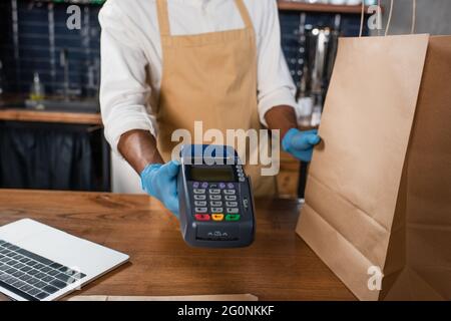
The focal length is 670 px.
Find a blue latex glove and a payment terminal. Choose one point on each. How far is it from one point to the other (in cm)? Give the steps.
Blue latex glove: at (162, 184), depth ≈ 132.9 cm
Payment terminal: at (214, 198), depth ≈ 122.9 cm
Gap across the image ≈ 10.7 cm
Depth gap = 132.9 - 122.9 = 10.0 cm
Straight-line distance = √(gap across the image² + depth gap²) = √(10.7² + 10.0²) = 14.6 cm
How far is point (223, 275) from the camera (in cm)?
132.4
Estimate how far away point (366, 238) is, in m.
1.253
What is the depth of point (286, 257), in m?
1.396
